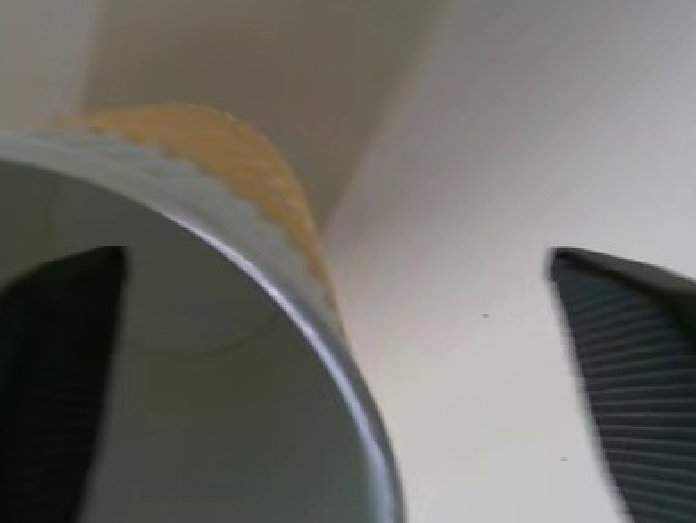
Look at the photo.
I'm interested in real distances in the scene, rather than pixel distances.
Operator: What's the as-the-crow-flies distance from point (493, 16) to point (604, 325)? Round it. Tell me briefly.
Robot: Just about 3 inches.
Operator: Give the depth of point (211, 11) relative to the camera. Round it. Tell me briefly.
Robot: Roughly 6 inches.
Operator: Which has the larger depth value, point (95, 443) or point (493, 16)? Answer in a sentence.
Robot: Point (493, 16) sits farther back.
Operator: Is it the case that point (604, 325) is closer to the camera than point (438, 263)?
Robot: yes
